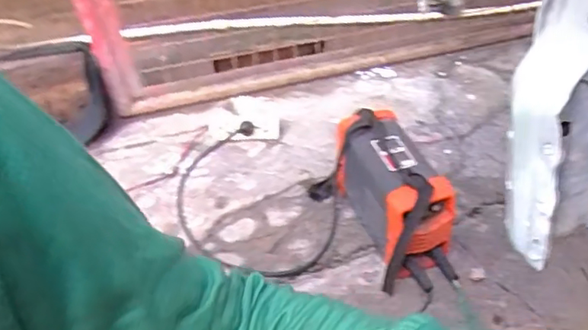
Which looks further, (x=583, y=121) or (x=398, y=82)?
(x=398, y=82)

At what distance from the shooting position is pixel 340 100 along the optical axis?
1383 millimetres

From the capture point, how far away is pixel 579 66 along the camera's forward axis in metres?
0.37

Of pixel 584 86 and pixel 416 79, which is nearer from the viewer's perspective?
pixel 584 86

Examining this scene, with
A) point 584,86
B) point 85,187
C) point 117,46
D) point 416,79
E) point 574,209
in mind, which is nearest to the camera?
point 85,187

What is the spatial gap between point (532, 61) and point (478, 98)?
0.98 metres

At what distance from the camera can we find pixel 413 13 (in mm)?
1612

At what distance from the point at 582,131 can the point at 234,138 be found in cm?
91.2

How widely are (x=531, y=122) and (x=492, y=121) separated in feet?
2.93

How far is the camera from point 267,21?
1711 mm

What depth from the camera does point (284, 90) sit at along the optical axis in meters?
1.44

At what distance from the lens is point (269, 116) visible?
1.41m

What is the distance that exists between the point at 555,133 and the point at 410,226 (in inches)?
17.68

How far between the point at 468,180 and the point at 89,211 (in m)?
0.97

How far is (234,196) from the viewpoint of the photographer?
3.700ft

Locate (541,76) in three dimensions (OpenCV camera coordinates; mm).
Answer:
(185, -67, 403)

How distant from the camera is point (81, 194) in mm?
265

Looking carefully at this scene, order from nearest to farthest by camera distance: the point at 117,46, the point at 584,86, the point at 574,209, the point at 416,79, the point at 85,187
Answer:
the point at 85,187
the point at 584,86
the point at 574,209
the point at 117,46
the point at 416,79

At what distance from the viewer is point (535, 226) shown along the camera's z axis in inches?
18.13

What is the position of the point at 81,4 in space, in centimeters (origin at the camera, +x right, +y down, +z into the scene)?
(-40.4, -31.2, 124.7)

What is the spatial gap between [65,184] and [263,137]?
3.349 feet

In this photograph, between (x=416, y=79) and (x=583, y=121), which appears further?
(x=416, y=79)

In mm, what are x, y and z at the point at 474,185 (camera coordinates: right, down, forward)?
(372, 40, 1116)
